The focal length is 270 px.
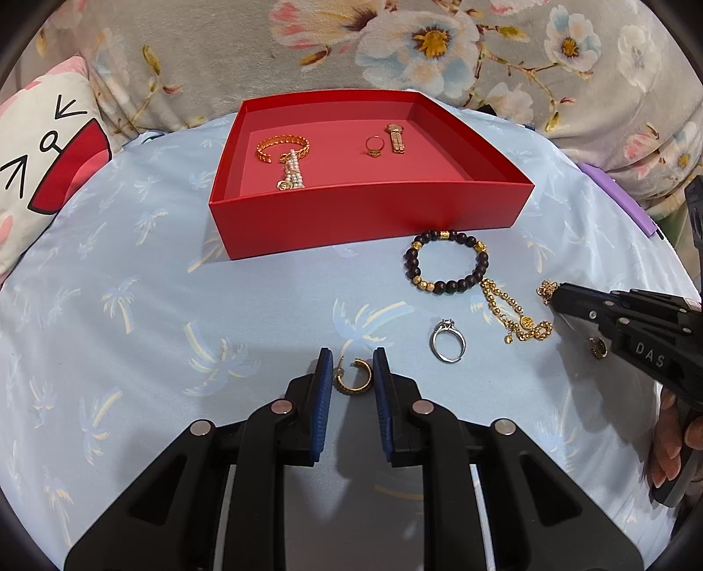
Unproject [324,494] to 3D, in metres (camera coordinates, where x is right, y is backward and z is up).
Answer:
(-0.011, -0.088, -0.087)

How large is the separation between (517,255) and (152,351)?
0.268 metres

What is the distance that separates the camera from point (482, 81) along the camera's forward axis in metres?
0.364

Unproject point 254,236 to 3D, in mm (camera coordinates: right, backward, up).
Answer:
(-61, -160, 30)

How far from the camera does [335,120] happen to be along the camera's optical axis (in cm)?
31.9

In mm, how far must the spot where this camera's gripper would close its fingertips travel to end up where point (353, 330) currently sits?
16

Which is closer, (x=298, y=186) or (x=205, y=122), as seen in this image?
(x=298, y=186)

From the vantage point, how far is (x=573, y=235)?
0.732 feet

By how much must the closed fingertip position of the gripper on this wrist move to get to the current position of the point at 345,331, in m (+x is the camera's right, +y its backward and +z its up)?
(-0.003, -0.011, 0.011)

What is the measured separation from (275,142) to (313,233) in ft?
0.592

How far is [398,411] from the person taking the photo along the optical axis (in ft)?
0.254

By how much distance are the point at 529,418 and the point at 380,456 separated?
8.3cm

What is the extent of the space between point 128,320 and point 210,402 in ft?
0.287

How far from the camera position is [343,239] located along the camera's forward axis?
0.181 m

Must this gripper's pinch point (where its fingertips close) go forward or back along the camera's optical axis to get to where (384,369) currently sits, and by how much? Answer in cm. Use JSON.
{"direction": "back", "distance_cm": 2.9}

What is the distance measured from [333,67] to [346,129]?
0.176m

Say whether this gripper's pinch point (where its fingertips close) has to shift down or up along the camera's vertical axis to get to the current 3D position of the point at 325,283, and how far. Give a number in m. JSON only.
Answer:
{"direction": "up", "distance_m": 0.036}

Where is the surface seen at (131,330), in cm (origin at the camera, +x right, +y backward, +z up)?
(-13.9, -12.7, -2.9)

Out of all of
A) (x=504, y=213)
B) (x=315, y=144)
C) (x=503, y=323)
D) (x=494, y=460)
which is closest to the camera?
(x=494, y=460)

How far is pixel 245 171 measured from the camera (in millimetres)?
238

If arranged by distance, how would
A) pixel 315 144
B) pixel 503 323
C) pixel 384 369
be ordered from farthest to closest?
pixel 315 144 → pixel 503 323 → pixel 384 369

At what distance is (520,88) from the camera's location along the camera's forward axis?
353mm

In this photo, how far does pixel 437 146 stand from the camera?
29.3 cm

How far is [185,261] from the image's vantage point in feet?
0.553

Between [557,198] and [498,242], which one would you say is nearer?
[498,242]

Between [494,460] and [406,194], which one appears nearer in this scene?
[494,460]

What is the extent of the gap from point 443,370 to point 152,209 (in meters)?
0.286
